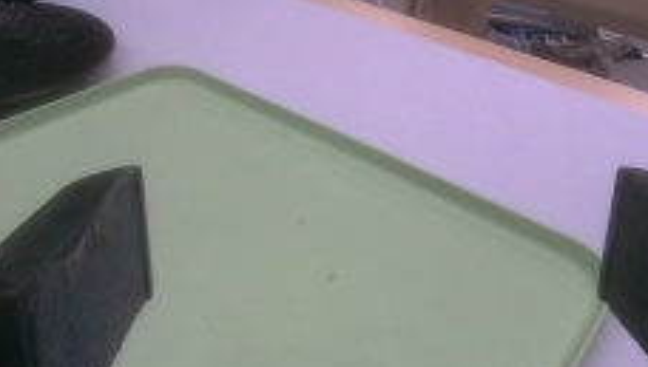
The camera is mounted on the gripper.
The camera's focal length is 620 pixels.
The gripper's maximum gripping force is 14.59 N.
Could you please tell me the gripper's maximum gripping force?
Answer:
The gripper's maximum gripping force is 14.59 N.
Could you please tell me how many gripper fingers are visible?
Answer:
Two gripper fingers
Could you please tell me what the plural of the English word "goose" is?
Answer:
Geese
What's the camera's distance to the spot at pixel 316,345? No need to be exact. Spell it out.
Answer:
two hundred ninety-seven millimetres
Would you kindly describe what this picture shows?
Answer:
An empty-looking pale green tray with a few small specks lies on a whitish table between two dark gripper fingers, with part of a black textured object at the upper left.
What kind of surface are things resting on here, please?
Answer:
A pale, whitish-lavender tabletop
